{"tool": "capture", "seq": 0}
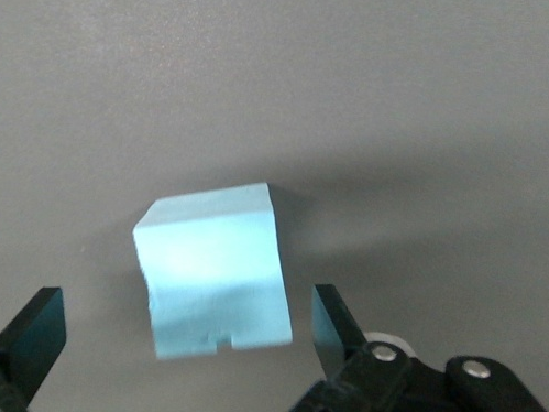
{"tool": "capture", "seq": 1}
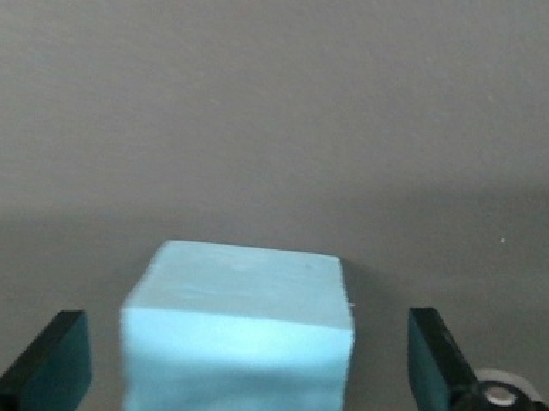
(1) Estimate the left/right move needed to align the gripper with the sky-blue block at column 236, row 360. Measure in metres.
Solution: Left 0.003 m.
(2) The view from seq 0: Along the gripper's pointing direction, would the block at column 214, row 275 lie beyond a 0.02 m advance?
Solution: No.
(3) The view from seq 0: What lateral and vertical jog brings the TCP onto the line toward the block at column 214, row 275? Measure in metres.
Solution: Right 0.009 m, up 0.012 m.
